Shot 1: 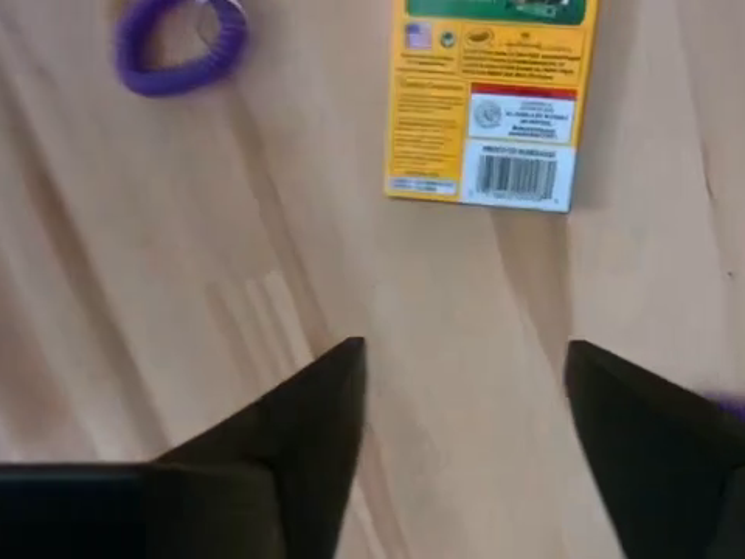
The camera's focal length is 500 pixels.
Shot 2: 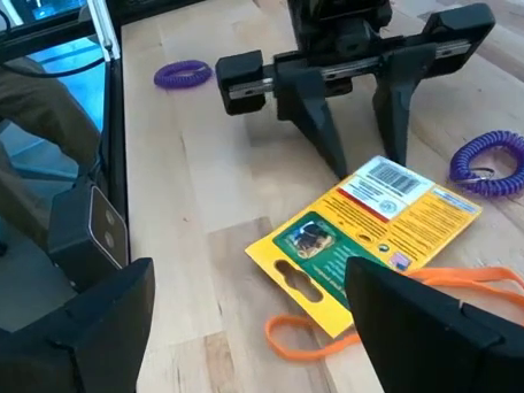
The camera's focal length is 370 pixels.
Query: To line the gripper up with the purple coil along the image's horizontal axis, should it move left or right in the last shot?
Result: right
